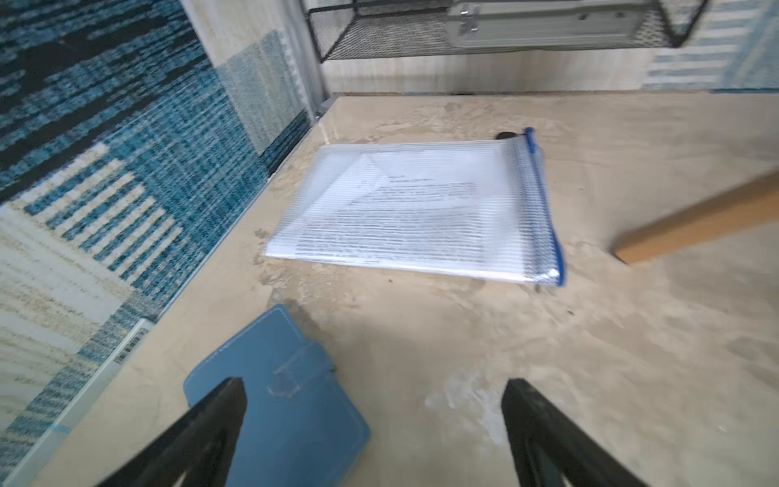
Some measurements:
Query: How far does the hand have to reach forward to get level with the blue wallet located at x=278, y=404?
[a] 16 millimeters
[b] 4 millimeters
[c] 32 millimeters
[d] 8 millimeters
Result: [c]
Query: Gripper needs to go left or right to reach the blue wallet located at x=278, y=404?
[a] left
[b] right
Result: [a]
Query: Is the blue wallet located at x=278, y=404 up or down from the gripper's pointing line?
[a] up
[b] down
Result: [b]
